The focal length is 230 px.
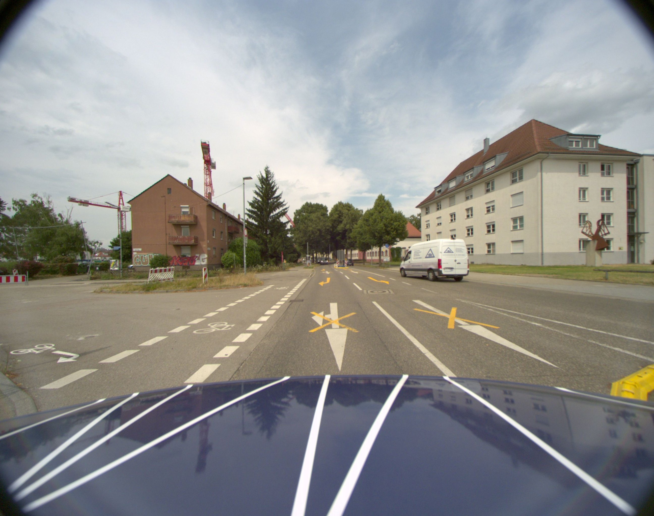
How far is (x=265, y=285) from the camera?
1501 cm

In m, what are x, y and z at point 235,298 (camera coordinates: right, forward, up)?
(-4.24, 10.51, -1.75)

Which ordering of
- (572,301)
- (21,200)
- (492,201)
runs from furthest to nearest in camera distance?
1. (21,200)
2. (492,201)
3. (572,301)

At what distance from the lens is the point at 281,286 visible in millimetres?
14524

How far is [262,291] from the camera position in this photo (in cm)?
1268

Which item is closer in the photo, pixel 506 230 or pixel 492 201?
pixel 506 230

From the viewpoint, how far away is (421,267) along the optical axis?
50.5 ft

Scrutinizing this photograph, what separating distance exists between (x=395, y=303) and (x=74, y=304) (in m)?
14.1

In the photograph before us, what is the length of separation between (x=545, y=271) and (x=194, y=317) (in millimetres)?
23473

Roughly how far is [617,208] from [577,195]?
5132 millimetres

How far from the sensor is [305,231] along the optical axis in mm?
53093

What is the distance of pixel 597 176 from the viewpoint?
2455cm

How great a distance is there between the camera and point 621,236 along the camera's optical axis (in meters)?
25.0

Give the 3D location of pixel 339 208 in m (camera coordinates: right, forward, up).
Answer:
(2.96, 62.40, 14.24)

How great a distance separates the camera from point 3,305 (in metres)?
10.7

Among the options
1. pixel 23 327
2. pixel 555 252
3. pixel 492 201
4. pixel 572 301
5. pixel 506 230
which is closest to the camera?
pixel 23 327

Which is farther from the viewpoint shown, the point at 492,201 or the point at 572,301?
the point at 492,201

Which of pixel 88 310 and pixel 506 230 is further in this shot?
pixel 506 230

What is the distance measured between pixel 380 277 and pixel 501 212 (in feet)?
69.3

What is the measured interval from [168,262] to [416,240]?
58552mm

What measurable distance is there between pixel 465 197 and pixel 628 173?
15.8m

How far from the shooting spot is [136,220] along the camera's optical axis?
30009 mm

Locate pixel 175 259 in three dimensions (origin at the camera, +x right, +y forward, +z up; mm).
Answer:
(-20417, 30650, 149)
